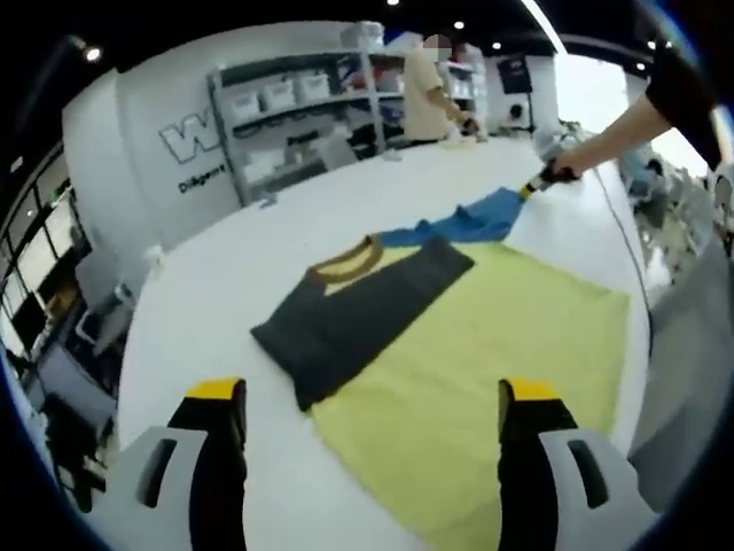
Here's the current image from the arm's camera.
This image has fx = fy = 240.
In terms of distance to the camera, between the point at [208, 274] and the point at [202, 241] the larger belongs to the point at [202, 241].
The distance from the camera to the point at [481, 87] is 3235 mm.
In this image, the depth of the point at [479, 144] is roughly 1273 mm.
